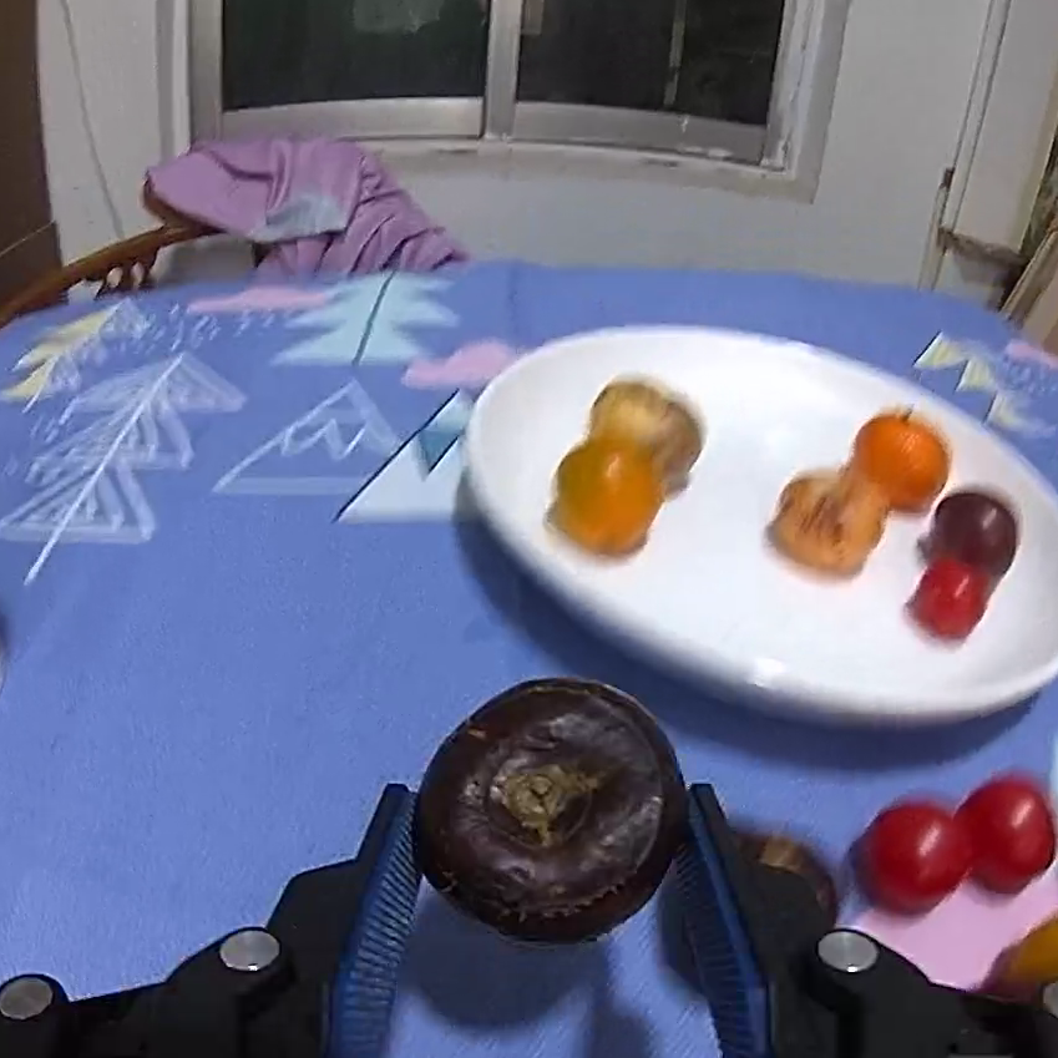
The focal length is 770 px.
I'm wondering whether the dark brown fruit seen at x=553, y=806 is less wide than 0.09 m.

Yes

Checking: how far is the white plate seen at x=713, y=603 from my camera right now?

26.0 cm

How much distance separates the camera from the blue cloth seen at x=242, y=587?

25.9 cm

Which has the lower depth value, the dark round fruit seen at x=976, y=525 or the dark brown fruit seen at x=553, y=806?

The dark brown fruit

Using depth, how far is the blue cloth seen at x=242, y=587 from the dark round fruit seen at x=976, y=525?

27.6 cm

